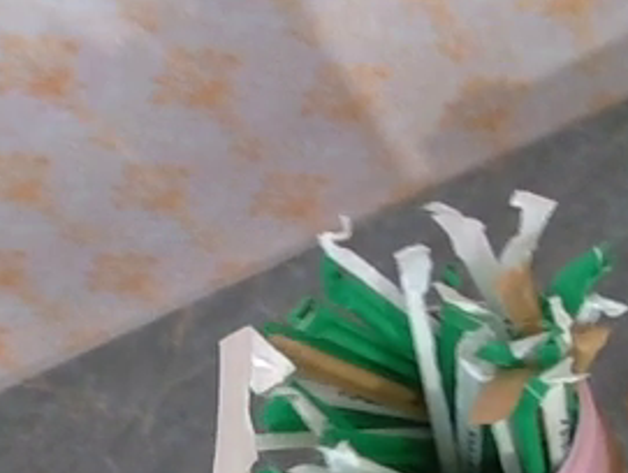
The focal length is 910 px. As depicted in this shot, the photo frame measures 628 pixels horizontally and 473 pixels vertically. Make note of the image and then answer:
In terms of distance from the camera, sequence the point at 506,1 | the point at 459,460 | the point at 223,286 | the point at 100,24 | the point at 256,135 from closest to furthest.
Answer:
the point at 459,460, the point at 100,24, the point at 506,1, the point at 256,135, the point at 223,286

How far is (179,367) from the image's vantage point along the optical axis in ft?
2.139

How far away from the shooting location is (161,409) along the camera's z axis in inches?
25.18

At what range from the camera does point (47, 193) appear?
602 millimetres

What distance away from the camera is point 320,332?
0.385 m

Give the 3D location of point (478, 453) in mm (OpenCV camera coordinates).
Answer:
(69, 92, 382)

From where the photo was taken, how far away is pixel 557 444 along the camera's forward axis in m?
0.331

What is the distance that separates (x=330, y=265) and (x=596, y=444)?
0.128 m

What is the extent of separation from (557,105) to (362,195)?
14.2 centimetres

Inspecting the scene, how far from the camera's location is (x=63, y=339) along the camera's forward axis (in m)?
0.719

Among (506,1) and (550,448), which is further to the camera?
(506,1)

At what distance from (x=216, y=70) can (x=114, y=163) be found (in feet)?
0.322

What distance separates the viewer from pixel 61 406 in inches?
26.85

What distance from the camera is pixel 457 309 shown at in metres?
0.315

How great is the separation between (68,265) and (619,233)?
0.377 metres

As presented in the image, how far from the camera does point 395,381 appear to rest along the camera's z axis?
0.402m

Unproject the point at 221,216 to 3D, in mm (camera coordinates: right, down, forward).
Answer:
(-67, -13, 647)

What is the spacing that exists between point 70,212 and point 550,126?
12.94 inches

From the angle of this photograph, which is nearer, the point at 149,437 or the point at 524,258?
the point at 524,258

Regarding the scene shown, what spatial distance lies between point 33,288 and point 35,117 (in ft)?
0.561

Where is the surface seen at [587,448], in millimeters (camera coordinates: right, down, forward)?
(106, 83, 355)

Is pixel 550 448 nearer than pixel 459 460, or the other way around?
pixel 550 448

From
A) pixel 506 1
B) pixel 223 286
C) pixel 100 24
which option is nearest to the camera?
pixel 100 24
